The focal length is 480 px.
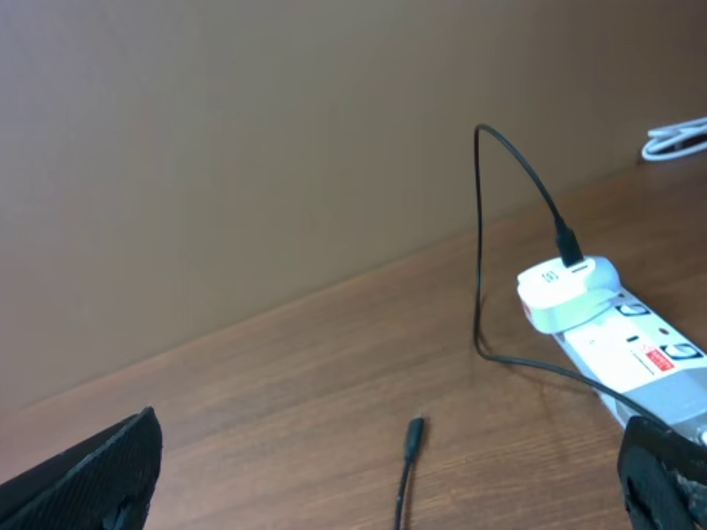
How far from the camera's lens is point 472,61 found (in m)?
0.54

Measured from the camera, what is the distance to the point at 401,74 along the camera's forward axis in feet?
1.79

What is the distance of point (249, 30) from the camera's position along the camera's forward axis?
53.1cm

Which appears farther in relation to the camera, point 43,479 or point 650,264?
point 650,264

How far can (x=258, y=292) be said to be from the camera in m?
0.67

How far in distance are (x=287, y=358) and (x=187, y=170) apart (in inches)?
10.34

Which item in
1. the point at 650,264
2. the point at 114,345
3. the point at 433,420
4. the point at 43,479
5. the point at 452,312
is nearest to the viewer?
the point at 43,479

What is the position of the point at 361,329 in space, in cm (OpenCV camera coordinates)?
(1.0, 7.0, 52.1)

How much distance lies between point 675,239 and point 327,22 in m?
0.42

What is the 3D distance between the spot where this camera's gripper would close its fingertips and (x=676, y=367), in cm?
25.3

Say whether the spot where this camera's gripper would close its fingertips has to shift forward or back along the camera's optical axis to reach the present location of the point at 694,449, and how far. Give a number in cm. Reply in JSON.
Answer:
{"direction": "back", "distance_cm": 2.3}

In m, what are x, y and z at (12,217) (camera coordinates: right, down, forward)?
(-0.428, -0.060, 0.631)

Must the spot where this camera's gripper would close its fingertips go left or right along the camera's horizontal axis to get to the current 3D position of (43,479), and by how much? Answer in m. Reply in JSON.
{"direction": "left", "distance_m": 0.050}

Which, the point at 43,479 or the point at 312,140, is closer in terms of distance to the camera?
the point at 43,479

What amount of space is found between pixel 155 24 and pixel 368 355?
0.42 m

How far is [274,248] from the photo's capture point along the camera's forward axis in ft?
2.10

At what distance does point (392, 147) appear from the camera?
581mm

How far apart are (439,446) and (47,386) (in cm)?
66.2

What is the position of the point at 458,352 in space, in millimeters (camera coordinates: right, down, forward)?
(93, 77, 413)

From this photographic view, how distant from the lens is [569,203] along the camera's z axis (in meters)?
0.56

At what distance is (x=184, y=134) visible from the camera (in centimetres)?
58.2

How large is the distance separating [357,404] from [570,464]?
18.8 cm

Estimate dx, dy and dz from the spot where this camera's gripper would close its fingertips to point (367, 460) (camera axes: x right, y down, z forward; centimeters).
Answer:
(0.4, 10.9, 25.7)

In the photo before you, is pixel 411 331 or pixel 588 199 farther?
pixel 588 199

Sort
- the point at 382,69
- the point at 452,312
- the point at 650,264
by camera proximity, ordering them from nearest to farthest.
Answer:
the point at 650,264 → the point at 452,312 → the point at 382,69

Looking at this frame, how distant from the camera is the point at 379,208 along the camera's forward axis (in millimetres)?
614

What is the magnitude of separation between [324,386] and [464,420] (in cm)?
16.0
